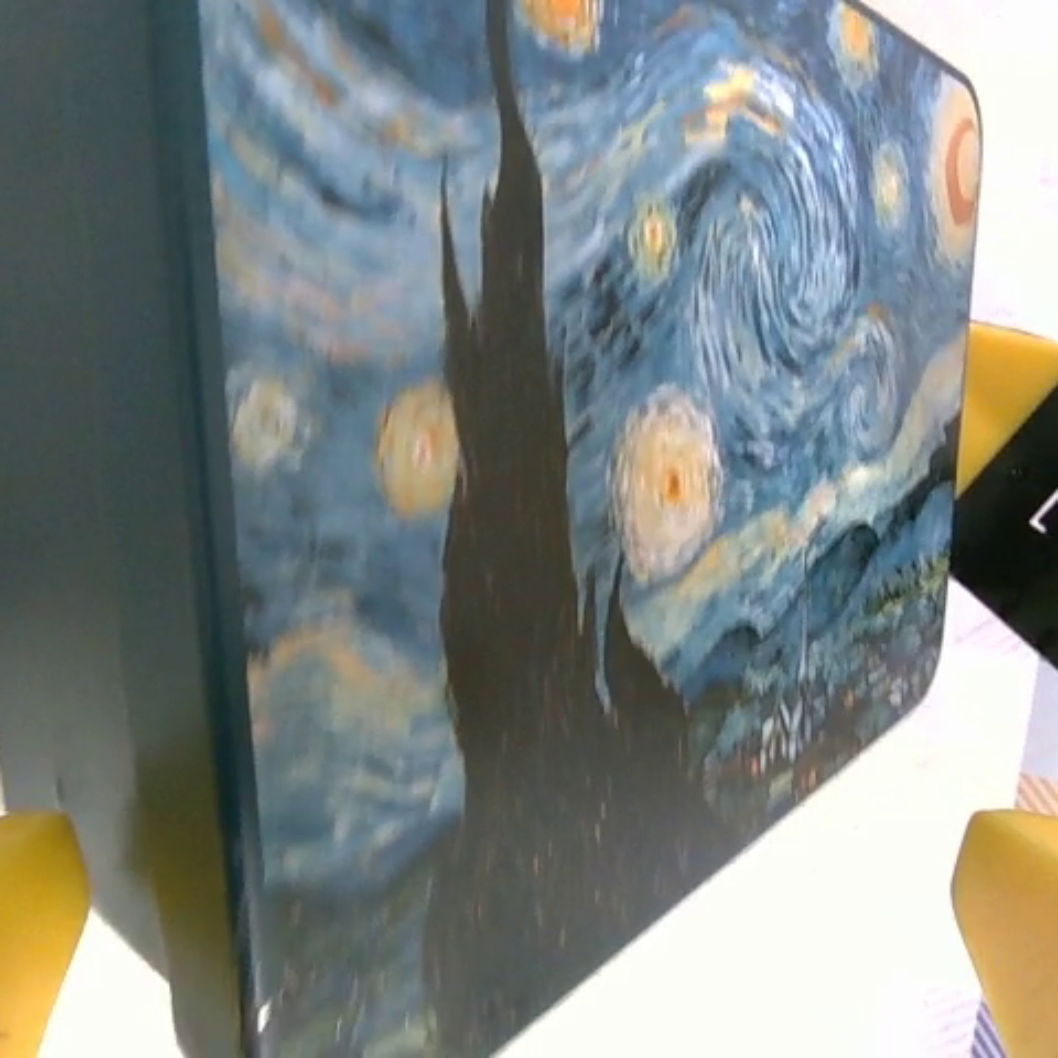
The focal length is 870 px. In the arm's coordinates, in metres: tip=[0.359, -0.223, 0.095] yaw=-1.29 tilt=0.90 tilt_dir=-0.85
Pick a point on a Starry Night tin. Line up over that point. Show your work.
Starry Night tin: pixel (547, 508)
Where the gripper would land: (512, 856)
Error right in the picture: about 0.004 m
Error up in the picture: about 0.037 m
Picture right, in the arm's axes = (cos(yaw), sin(yaw)) = (cos(-1.29), sin(-1.29)) = (0.277, -0.961)
Picture up, in the arm's axes = (-sin(yaw), cos(yaw)) = (0.961, 0.277)
Move = error right * picture right + error up * picture up = 0.004 * (0.277, -0.961) + 0.037 * (0.961, 0.277) = (0.037, 0.006) m
Target = tip + move = (0.359, -0.223) + (0.037, 0.006) = (0.396, -0.217) m
Distance to move = sqrt(0.037^2 + 0.006^2) = 0.037 m
Lined up already (within 0.02 m)? 0.037 >= 0.02, so no
